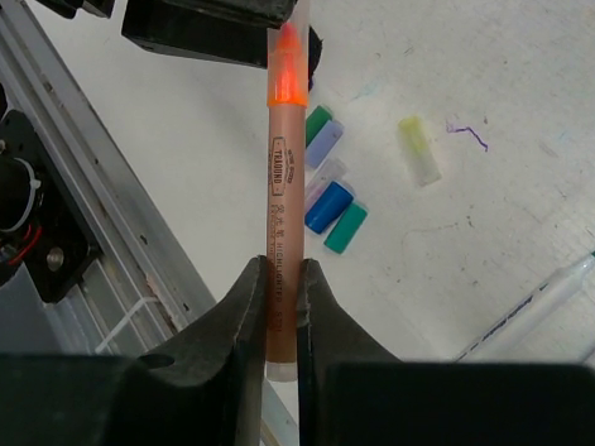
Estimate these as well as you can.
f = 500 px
The z-distance from the camera to the spot at pixel <126, 109> is 414 millimetres.
The camera's distance to the spot at pixel <498, 249> comes out to 257 millimetres.
In this image, the depth of the spot at pixel <476, 372> is roughly 34 millimetres.
The spot at pixel <162, 180> appears at a camera distance of 380 millimetres.
